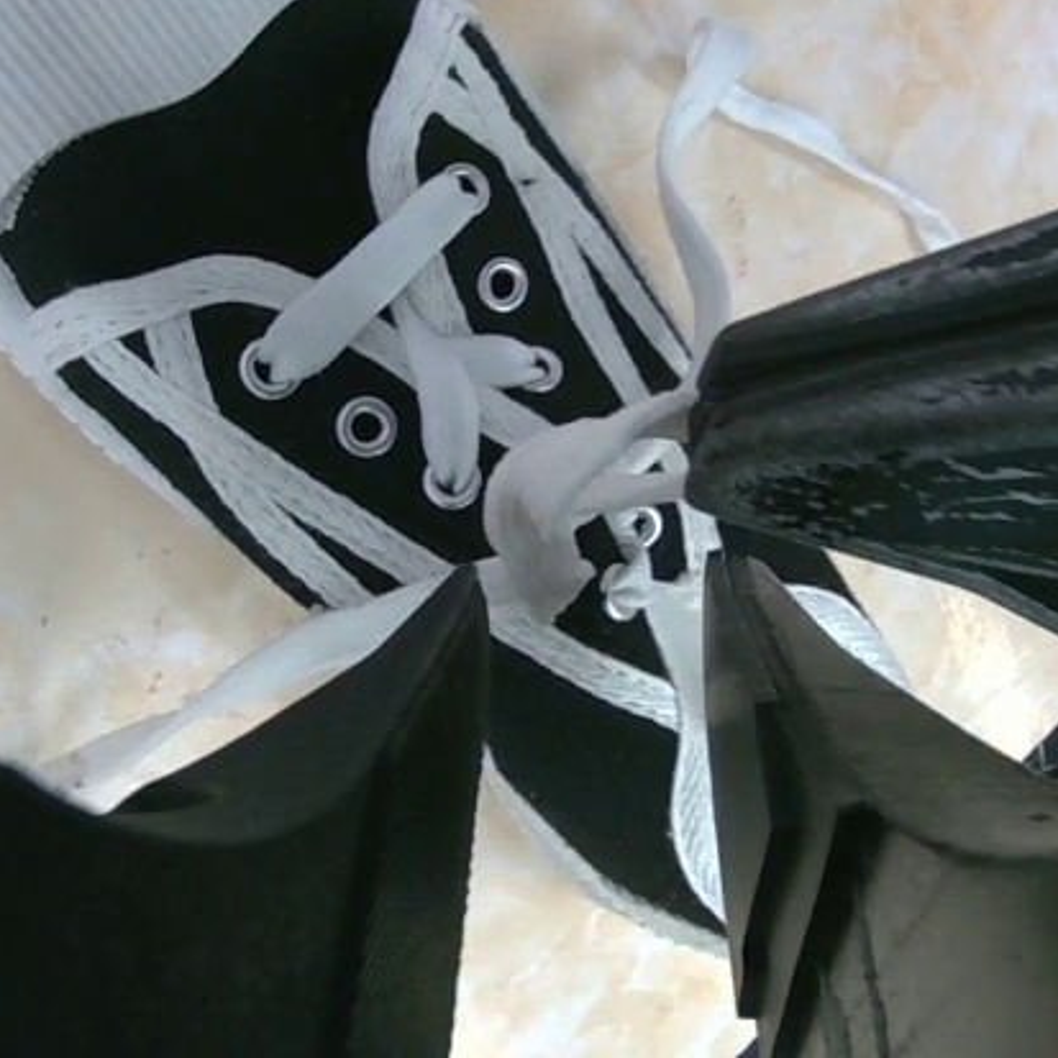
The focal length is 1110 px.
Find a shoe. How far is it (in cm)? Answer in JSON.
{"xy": [219, 172], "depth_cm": 15.7}
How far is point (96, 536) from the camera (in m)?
0.193
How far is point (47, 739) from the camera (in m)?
0.193
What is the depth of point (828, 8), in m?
0.261
